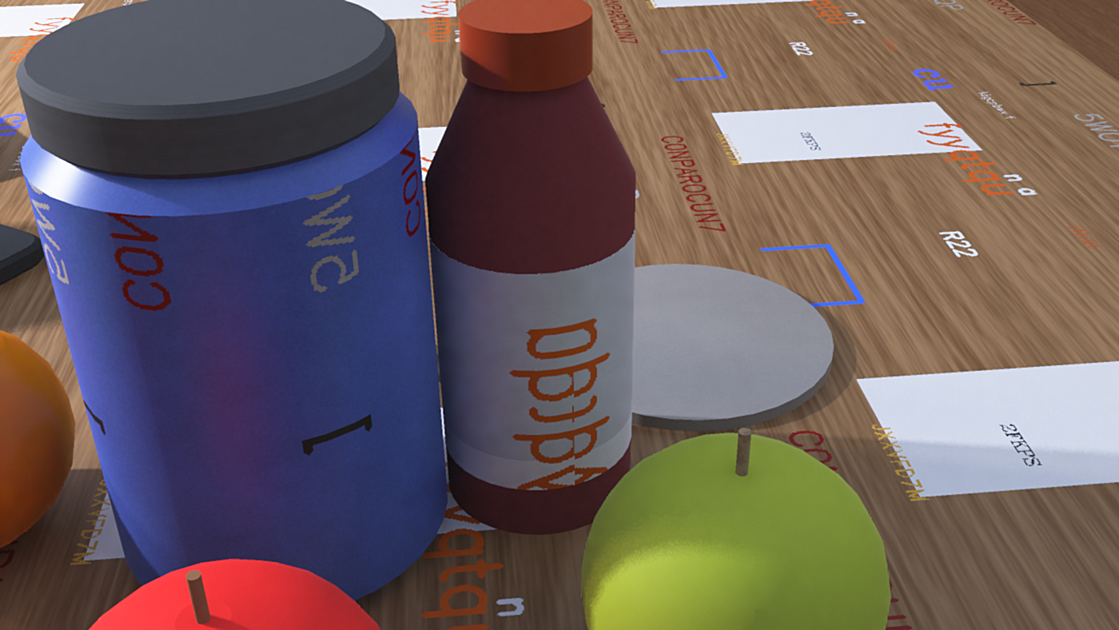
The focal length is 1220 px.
The 3D distance between the jar at column 244, row 281 and the coaster at column 722, row 348 comes to 18.6 cm.
The 3D distance between the bottle at column 532, row 273 and pixel column 291, row 544 comes to 8.2 cm.
The 3D distance between pixel column 723, row 115 and pixel column 675, row 569 comes to 36.2 cm.
The 3D distance between pixel column 651, row 361 and pixel column 120, row 364 comes to 17.5 cm.
The 3D distance between pixel column 602, row 98 and pixel column 816, row 532 comes to 37.7 cm.
The difference in camera distance, the coaster at column 722, row 348 minus the bottle at column 532, row 273, is 10.8 cm.
The estimated depth of the jar at column 244, row 281 from the camera is 23.9 cm.
The depth of pixel column 651, row 361 is 38.0 cm.
